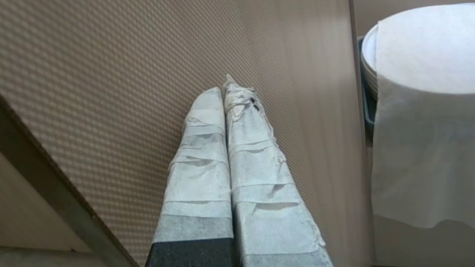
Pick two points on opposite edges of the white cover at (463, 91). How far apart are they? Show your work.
Real span ~ 37.4 cm
Edges: (463, 5), (463, 221)
Span in the image = 221 - 5 = 216 px
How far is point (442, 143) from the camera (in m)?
0.54
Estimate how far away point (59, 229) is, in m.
1.04
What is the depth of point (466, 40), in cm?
56.8
